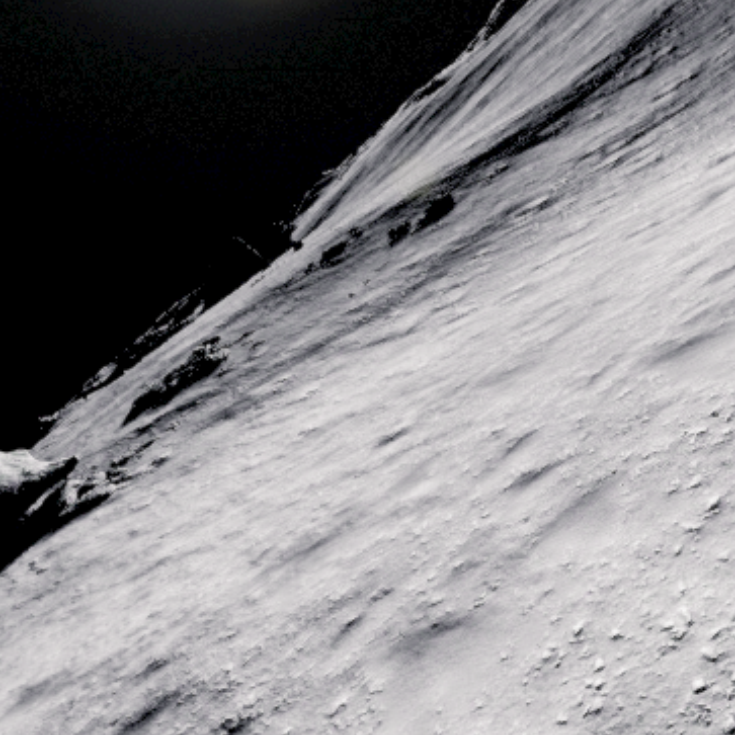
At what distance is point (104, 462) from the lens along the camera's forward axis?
2805 centimetres

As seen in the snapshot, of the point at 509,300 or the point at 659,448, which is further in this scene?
the point at 509,300

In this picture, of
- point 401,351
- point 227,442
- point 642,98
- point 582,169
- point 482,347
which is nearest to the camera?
point 482,347

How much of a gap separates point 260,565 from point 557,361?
5.46m

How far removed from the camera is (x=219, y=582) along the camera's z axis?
11.1 metres

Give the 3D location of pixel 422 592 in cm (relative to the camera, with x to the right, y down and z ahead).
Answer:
(59, 214, 665)

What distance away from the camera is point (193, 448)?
22520 mm

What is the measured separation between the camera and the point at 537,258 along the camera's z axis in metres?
18.9

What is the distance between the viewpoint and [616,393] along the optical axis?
7377mm

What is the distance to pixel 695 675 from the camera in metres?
3.63

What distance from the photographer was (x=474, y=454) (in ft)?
29.0

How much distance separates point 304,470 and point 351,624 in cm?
680

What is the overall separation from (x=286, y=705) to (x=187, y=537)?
8.68 m

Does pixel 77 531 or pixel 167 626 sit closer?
pixel 167 626

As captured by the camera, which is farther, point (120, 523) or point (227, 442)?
point (227, 442)

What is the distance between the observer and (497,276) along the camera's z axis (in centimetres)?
2011

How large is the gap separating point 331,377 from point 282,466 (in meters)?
5.89

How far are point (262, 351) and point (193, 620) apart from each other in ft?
69.0

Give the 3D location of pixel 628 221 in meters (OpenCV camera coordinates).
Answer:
(6.71, -3.74, 15.45)

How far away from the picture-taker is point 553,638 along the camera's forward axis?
4735mm

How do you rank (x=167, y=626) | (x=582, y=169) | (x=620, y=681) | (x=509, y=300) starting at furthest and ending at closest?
1. (x=582, y=169)
2. (x=509, y=300)
3. (x=167, y=626)
4. (x=620, y=681)

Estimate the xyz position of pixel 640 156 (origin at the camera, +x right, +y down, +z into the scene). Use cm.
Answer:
(1019, -786, 2210)

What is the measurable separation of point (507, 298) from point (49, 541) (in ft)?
50.5
